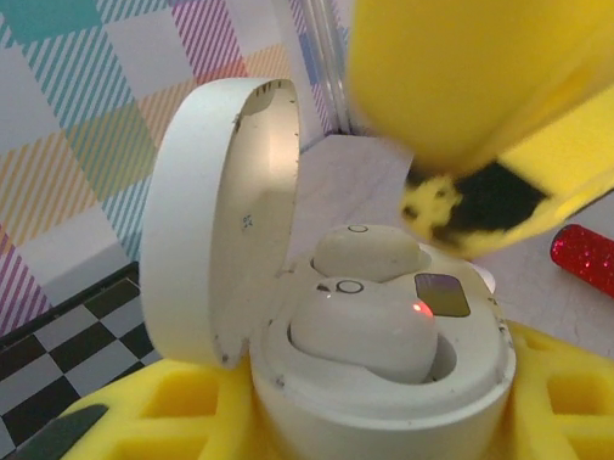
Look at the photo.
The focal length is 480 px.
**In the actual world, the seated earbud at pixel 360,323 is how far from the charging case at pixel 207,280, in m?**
My estimate is 0.022 m.

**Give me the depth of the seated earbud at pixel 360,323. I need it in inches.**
Roughly 2.5 in from the viewpoint.

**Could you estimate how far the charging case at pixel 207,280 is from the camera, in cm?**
Approximately 5.0 cm.

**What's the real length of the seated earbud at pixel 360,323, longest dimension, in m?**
It measures roughly 0.021 m.

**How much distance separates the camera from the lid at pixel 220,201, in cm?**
Its depth is about 5.2 cm.

